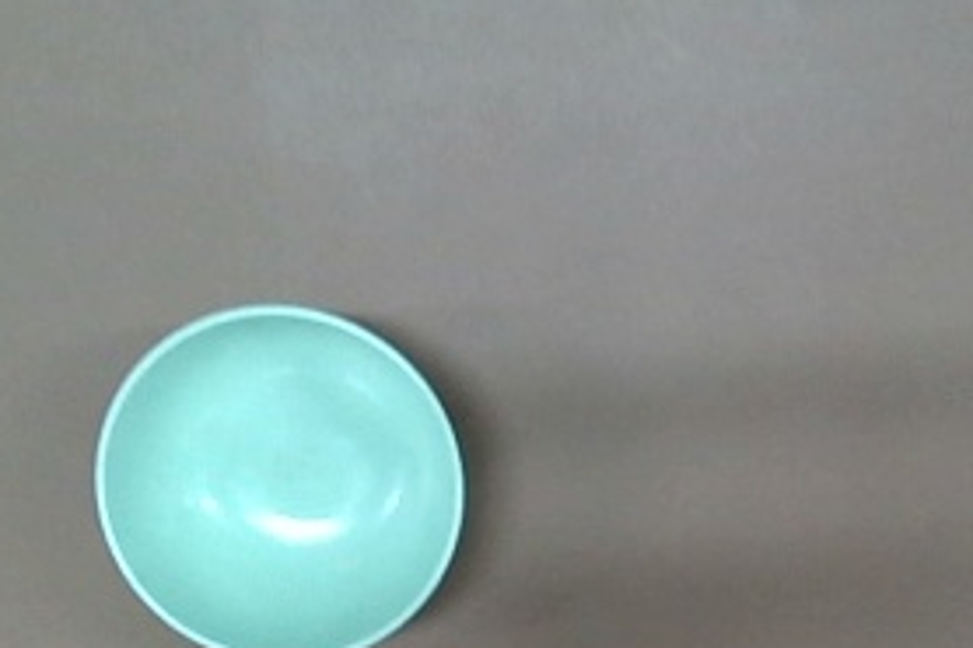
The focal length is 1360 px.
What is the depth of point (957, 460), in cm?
53.4
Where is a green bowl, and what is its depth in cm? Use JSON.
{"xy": [281, 467], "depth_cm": 54.0}
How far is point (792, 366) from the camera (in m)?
0.529
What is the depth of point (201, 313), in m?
0.535
